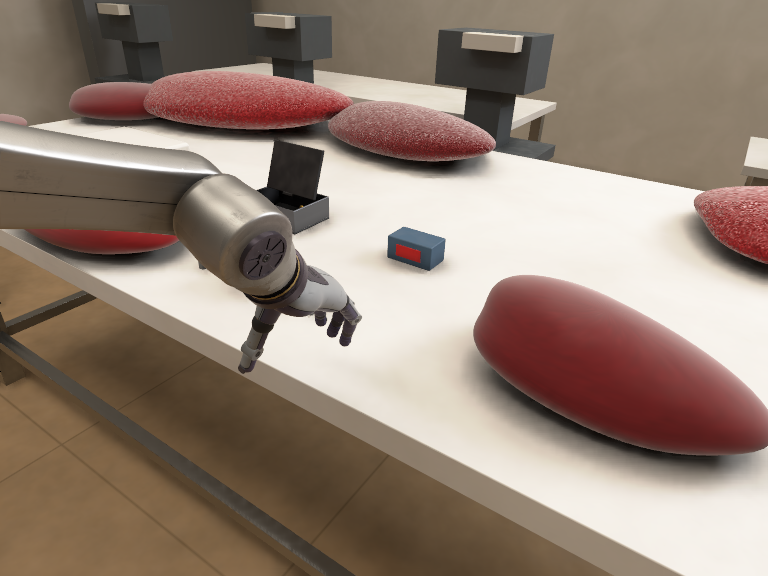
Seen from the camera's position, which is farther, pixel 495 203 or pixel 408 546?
pixel 408 546

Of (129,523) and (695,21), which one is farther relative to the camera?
(695,21)

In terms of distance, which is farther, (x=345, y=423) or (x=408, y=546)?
(x=408, y=546)

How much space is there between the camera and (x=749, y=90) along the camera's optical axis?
11.283ft

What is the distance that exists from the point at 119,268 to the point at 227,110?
3.210 ft

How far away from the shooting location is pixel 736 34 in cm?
336.3

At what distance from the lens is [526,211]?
4.302ft

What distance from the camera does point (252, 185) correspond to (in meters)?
1.414

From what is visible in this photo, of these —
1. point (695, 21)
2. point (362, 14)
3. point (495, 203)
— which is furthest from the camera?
point (362, 14)

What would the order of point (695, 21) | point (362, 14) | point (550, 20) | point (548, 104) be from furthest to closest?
point (362, 14), point (550, 20), point (695, 21), point (548, 104)

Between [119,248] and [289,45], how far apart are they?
246.3 centimetres

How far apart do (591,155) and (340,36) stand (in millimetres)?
2598

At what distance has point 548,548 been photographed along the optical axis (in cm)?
145.2

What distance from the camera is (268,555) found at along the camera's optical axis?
4.620 feet

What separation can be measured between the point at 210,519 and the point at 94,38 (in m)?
4.048

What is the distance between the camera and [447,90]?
10.966 feet

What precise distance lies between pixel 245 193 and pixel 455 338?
0.492 metres

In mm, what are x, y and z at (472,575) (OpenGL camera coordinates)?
(233, -757, -1378)

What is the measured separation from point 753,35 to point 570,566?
354.4 centimetres

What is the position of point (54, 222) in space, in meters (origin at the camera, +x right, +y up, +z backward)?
(-0.222, 0.044, -0.353)

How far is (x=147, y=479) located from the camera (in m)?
1.610

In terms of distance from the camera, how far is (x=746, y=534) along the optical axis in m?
0.537

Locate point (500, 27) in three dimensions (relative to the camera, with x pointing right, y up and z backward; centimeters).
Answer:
(92.3, 206.4, -414.8)
